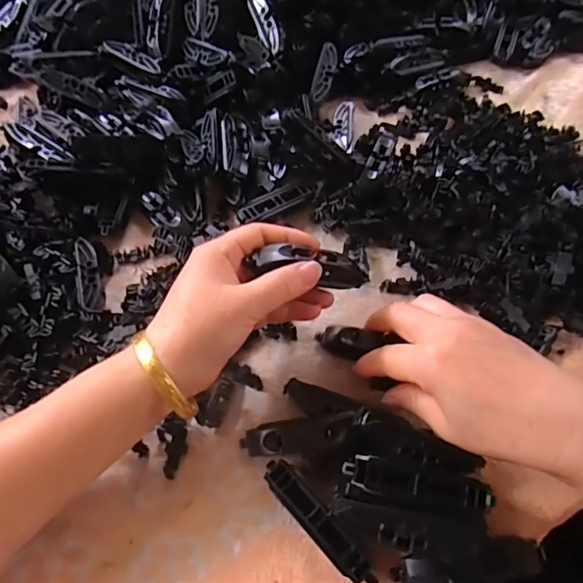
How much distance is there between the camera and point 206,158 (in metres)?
0.40

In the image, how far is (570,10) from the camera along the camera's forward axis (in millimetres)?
489

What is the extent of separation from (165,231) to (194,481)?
7.67 inches

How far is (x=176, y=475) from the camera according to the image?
11.42 inches

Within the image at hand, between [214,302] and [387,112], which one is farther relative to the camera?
[387,112]

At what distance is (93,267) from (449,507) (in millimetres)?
297

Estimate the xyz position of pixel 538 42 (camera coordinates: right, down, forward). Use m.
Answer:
(0.253, -0.255, 0.479)

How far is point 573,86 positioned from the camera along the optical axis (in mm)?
462

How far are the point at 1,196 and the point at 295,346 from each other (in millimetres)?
257

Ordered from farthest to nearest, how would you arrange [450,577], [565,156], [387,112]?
[387,112] > [565,156] > [450,577]

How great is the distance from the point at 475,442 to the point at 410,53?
38.5 centimetres

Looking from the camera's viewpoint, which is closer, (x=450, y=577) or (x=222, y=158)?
(x=450, y=577)

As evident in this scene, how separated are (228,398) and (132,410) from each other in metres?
0.09

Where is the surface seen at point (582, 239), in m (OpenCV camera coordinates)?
(0.210, -0.038, 0.337)

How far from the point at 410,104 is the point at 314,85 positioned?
96 mm

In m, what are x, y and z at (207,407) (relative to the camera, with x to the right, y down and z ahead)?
(-0.057, 0.078, 0.313)

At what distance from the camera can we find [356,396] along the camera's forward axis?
31.4 cm

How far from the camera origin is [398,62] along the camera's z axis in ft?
1.51

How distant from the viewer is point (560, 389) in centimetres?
23.0

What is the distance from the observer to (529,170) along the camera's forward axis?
1.234ft

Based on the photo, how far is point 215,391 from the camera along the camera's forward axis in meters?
0.32

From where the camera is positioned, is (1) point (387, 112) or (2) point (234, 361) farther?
(1) point (387, 112)

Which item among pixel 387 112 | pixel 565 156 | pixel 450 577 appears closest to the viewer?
pixel 450 577
